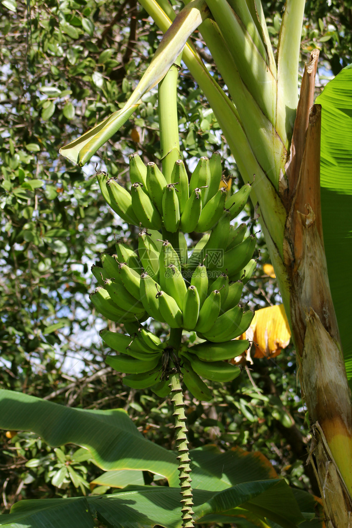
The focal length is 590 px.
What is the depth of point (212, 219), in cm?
139.2
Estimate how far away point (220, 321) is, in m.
1.300
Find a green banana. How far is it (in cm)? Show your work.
Position in the image: (220, 350)
Edge pixels: (190, 351), (249, 346)
Apparent size = sqrt((249 - 190)^2 + (351 - 346)^2) = 59 px
Real size: about 13.2 cm
Distance from the camera = focal length * real size / apparent size = 590 * 13.2 / 59 = 132.0 cm
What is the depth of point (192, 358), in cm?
132.8
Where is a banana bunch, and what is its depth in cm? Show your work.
Position in the image: (176, 275)
Edge pixels: (168, 393), (179, 161)
Apparent size = sqrt((179 - 168)^2 + (393 - 161)^2) = 232 px
Real size: about 53.2 cm
Distance from the camera = focal length * real size / apparent size = 590 * 53.2 / 232 = 135.3 cm
